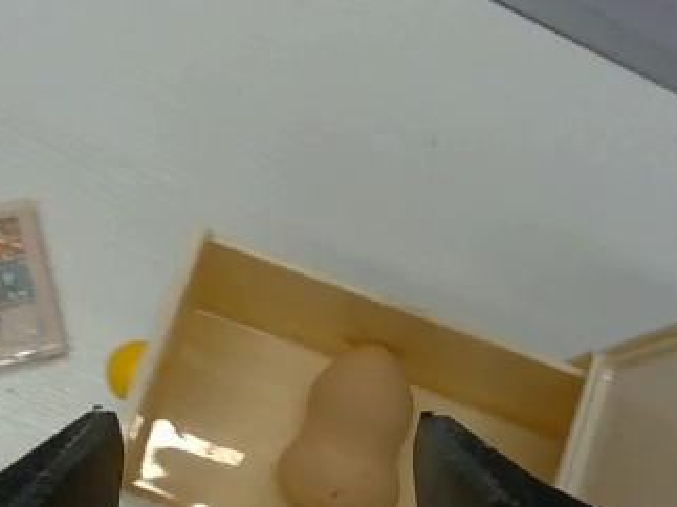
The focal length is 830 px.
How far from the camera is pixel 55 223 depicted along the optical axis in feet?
1.180

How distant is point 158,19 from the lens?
1.316ft

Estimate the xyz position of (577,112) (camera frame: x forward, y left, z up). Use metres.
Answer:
(0.446, -0.123, 0.072)

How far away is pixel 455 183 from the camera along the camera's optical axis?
0.415 meters

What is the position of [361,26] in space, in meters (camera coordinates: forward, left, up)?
(0.428, -0.011, 0.114)

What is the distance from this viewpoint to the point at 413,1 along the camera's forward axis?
440 millimetres

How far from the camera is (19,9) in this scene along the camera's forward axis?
385 mm

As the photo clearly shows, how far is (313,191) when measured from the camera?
1.296 ft

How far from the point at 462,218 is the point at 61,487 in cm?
32.5

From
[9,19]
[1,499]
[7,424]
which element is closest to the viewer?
[1,499]

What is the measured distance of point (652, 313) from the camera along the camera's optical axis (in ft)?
1.384

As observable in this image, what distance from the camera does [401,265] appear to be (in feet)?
1.297

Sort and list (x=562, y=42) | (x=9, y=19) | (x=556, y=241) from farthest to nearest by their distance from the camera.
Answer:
1. (x=562, y=42)
2. (x=556, y=241)
3. (x=9, y=19)

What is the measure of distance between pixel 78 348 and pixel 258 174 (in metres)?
0.116

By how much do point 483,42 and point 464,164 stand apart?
0.070 metres

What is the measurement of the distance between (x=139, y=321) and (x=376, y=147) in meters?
0.143

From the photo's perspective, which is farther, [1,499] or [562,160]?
[562,160]

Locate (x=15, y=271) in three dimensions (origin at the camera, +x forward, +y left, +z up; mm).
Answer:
(346, 139, -7)

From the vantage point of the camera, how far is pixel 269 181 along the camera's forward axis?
15.39 inches

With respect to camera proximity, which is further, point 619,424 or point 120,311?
point 120,311

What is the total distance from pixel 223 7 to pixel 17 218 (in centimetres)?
14.7

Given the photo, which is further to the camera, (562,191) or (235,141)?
(562,191)

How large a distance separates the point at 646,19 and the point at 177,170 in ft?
0.895
